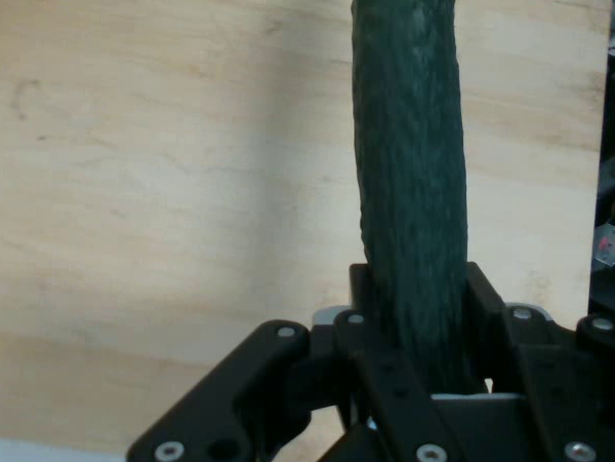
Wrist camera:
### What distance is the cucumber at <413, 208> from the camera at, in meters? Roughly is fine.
0.17 m

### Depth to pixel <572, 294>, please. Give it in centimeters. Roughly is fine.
31 cm

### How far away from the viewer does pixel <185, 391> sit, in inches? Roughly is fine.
11 in

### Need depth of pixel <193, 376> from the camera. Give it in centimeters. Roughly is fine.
29 cm

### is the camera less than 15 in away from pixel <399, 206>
yes

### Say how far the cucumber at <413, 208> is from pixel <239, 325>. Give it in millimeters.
151 mm

